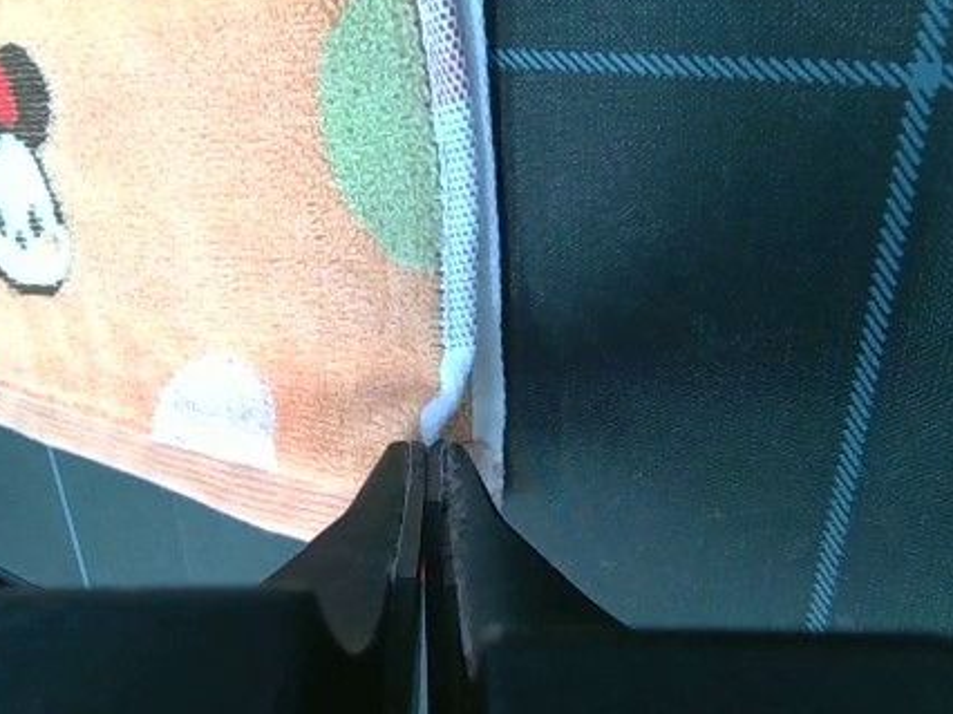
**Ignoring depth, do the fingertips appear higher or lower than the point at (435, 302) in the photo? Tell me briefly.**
In the photo, the fingertips appear lower than the point at (435, 302).

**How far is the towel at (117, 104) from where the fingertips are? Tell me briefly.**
The distance from the fingertips to the towel at (117, 104) is 0.096 m.

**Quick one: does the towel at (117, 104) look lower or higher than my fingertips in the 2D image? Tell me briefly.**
The towel at (117, 104) is higher in the 2D image.

